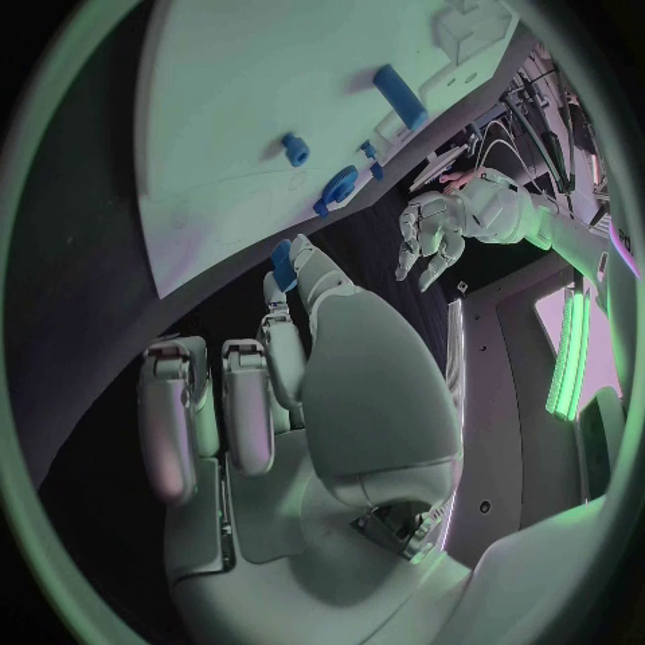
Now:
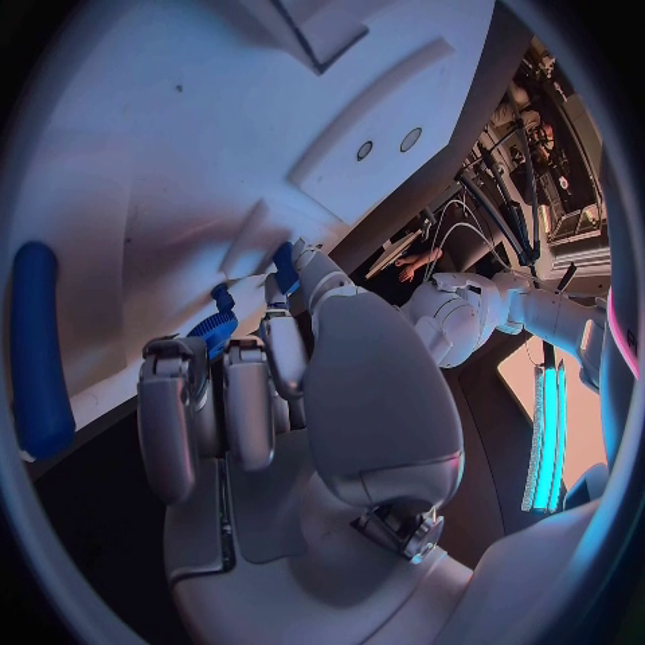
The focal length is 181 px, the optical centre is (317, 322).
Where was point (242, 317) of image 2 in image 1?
hidden
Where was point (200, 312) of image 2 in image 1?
[349, 157]
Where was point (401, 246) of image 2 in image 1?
[446, 160]
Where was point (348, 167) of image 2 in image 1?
[442, 88]
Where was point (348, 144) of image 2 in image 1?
[445, 79]
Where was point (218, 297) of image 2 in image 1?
[366, 147]
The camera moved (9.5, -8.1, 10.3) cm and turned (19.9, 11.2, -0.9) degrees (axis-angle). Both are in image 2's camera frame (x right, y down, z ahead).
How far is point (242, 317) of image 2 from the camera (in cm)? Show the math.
In image 1: hidden, so can't triangulate
Depth by eye ≈ 21.8 cm
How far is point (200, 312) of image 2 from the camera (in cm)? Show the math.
In image 1: (349, 157)
Lens distortion: too large to triangulate
Depth by eye ≈ 12.9 cm
